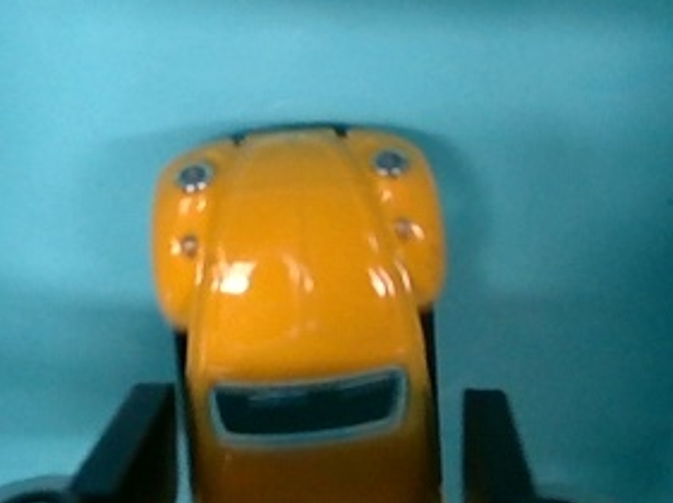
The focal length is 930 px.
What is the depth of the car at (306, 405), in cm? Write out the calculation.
Real size ~ 3.7 cm
Edge pixels: (184, 410), (436, 401)
Size in pixels = sqrt((436 - 184)**2 + (410 - 401)**2) = 252 px
Distance from the camera = focal length * real size / size in pixels = 930 * 3.7 / 252 = 13.7 cm
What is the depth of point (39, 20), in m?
0.164
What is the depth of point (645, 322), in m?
0.178
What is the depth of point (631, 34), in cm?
16.4
